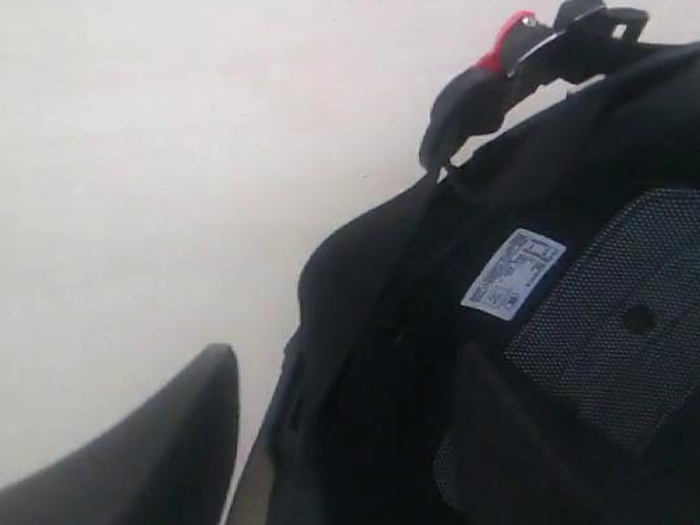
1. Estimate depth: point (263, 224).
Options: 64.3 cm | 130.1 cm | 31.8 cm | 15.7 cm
31.8 cm
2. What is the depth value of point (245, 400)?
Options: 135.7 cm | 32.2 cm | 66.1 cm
32.2 cm
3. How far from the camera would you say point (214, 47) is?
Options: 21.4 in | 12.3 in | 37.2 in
12.3 in
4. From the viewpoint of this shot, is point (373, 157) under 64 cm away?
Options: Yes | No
Yes
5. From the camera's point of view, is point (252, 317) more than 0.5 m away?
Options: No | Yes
No
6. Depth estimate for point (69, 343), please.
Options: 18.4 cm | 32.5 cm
32.5 cm
